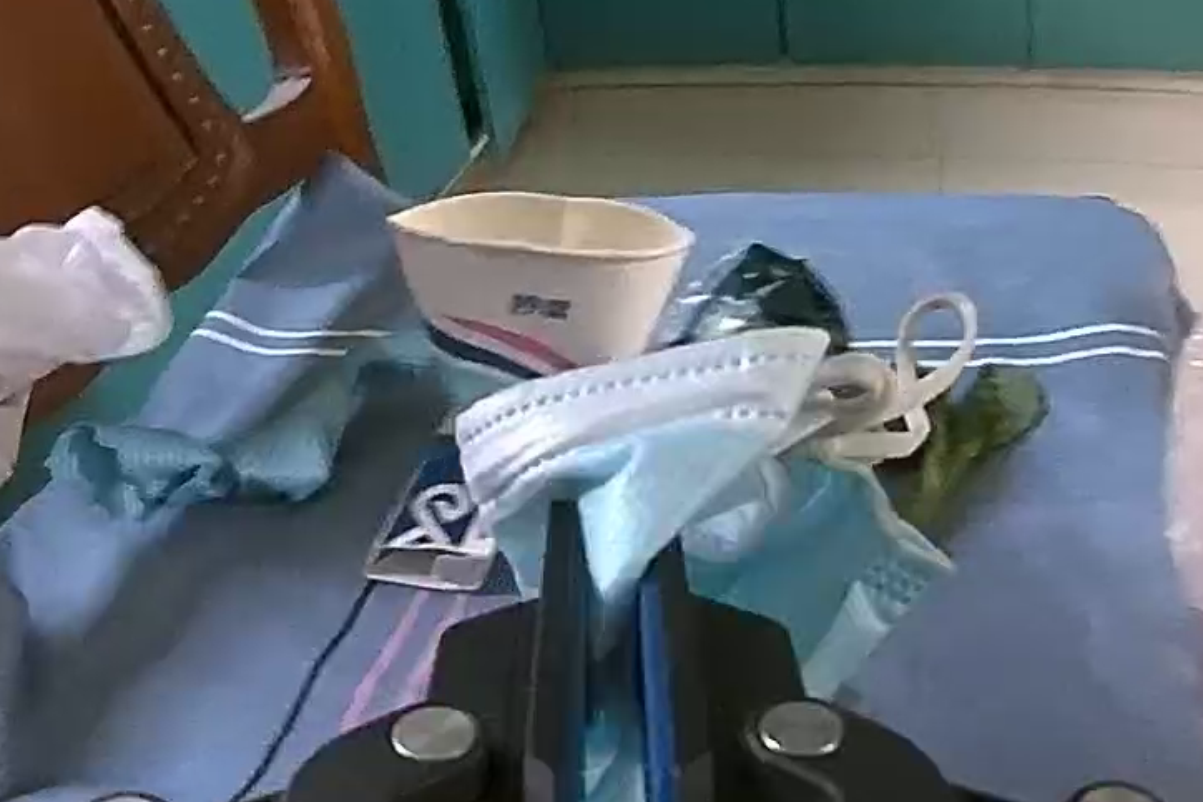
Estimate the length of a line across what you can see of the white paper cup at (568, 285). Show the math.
Real size ~ 8.5 cm
Edges: (402, 273), (674, 293)
Size in the image = sqrt((674 - 402)**2 + (293 - 273)**2) = 273 px
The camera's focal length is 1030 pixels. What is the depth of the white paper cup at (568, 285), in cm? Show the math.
Distance = focal length * real size / size in the image = 1030 * 8.5 / 273 = 32.1 cm
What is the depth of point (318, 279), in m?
0.521
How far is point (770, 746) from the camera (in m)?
0.074
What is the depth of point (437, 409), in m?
0.409
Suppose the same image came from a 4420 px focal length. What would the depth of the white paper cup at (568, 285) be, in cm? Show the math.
Distance = focal length * real size / size in the image = 4420 * 8.5 / 273 = 137.6 cm
